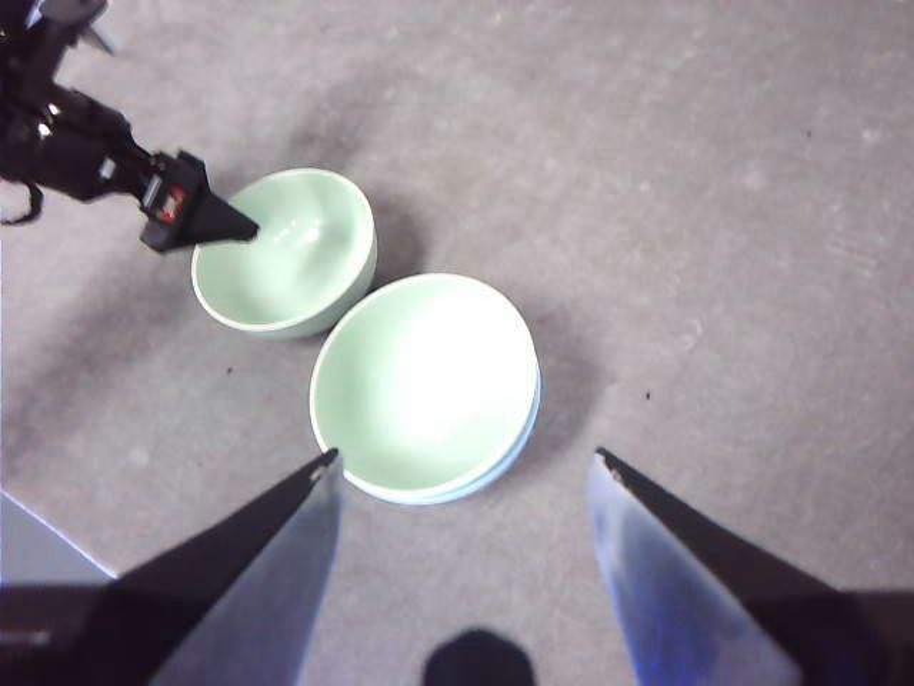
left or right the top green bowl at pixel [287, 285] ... left
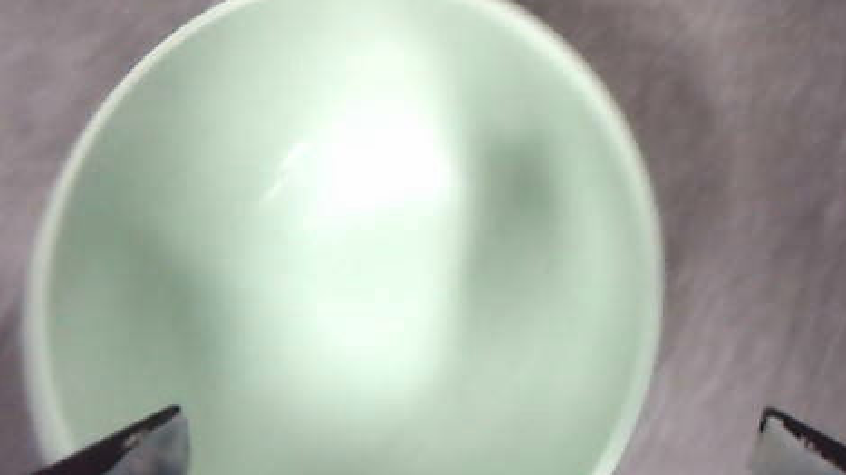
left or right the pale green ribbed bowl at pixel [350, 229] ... left
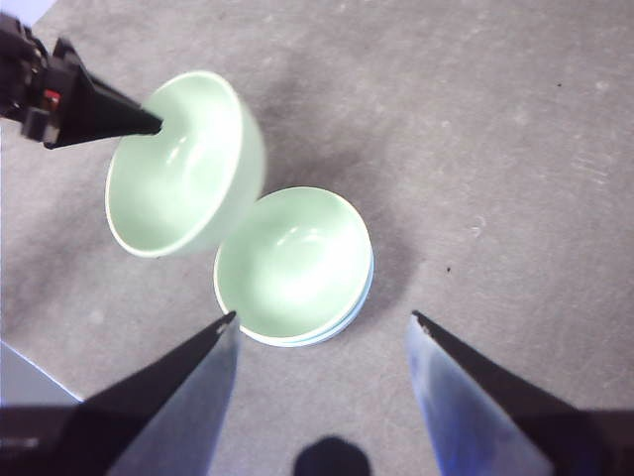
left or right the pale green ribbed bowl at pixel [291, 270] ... left
